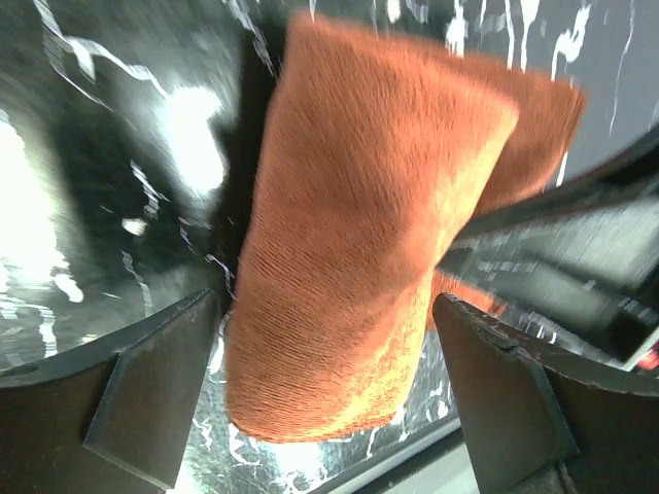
Point column 314, row 466 or point column 319, row 171, which one's closer?
[A] point column 319, row 171
[B] point column 314, row 466
=> A
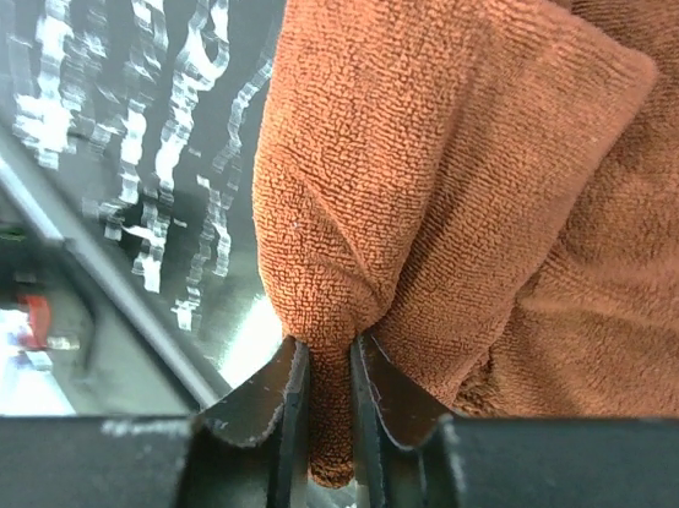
Point column 409, row 167 or point column 260, row 362, which one's closer?
[A] point column 260, row 362
[B] point column 409, row 167
=> B
